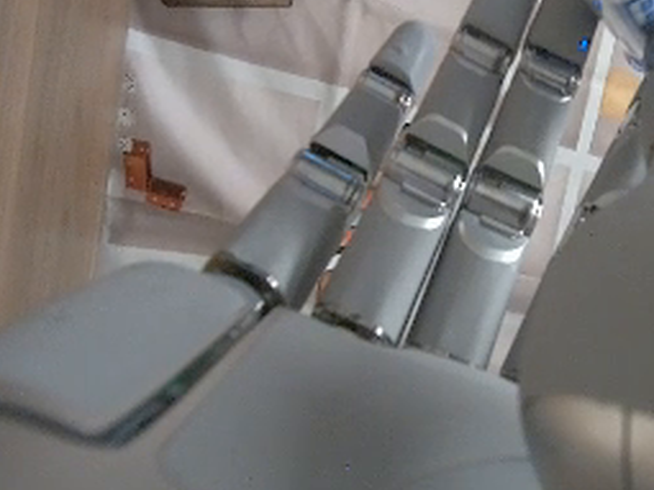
The depth of the spot at (588, 170) is 62.2 centimetres.
The z-distance from the camera to the spot at (91, 183) is 56.5 centimetres.
Measured from the camera, the spot at (160, 239) is 63.1 centimetres away.
Of the spot at (162, 134) and the spot at (42, 73), the lower depth value goes to the spot at (42, 73).
